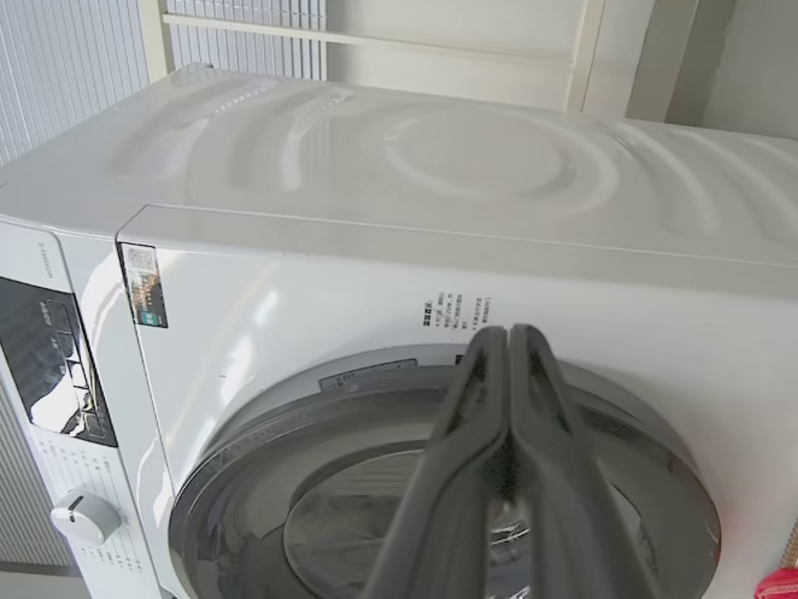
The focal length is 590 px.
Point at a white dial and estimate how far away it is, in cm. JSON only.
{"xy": [86, 517], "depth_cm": 53.2}
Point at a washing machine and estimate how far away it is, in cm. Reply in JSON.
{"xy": [246, 256], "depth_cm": 40.5}
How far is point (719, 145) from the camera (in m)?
0.771
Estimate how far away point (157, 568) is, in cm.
58.6
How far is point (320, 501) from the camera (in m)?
0.524
